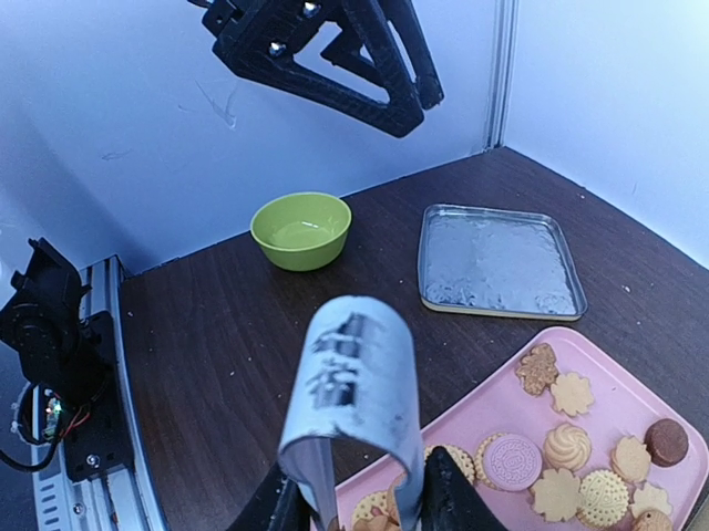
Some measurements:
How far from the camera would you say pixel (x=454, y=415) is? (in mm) Its depth is about 278 millimeters.
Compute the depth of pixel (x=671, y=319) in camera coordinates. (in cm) 33.5 centimeters, roughly.
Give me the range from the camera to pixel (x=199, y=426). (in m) Maybe 0.277 meters.
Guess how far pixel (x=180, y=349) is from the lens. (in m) The camera is 0.340 meters from pixel (x=180, y=349).
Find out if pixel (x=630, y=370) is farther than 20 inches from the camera No.
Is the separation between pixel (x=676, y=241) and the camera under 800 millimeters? Yes.
